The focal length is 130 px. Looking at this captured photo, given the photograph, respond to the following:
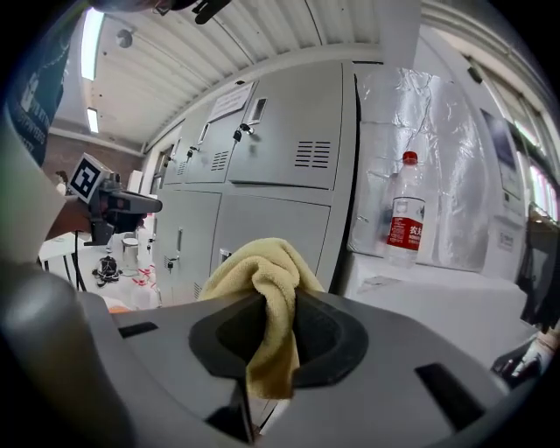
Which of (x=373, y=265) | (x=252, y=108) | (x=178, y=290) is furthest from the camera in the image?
(x=178, y=290)

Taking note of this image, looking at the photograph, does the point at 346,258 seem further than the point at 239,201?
No

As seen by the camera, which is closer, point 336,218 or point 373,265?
point 373,265

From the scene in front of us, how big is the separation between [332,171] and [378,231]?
0.557 ft

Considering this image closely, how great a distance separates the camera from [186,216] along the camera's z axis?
0.434m

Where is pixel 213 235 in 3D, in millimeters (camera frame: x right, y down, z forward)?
(-199, 38, 362)

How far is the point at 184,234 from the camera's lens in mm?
438

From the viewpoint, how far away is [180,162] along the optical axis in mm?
514

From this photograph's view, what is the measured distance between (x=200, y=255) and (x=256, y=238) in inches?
9.22

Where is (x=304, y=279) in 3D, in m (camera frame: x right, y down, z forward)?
(0.020, 0.048, 0.105)

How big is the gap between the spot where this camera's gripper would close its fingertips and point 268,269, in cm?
2.2

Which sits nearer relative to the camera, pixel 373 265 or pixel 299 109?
pixel 373 265

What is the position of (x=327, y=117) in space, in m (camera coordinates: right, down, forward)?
(0.104, -0.234, 0.240)

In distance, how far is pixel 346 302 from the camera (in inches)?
2.82

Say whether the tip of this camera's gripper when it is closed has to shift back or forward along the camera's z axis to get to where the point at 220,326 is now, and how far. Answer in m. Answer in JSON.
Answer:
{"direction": "back", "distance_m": 0.058}

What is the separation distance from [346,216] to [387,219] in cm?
12.0

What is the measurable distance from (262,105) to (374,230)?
44.7 cm

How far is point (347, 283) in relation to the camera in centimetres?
21.7

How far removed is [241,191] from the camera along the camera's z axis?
0.324m

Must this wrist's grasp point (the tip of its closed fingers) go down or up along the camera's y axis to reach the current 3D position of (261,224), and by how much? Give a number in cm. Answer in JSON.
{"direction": "up", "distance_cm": 5.0}

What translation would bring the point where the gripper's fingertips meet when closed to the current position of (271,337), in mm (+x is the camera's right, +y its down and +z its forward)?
(-1, 41, -18)

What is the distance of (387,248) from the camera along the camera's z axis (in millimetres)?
217

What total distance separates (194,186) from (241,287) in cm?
47.6

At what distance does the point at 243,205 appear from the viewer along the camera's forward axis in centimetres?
31.8

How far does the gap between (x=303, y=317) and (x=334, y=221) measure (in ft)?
0.597

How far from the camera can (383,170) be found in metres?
0.254

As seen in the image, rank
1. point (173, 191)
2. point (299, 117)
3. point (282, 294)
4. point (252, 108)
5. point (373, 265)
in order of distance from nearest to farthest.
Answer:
point (282, 294)
point (373, 265)
point (299, 117)
point (252, 108)
point (173, 191)
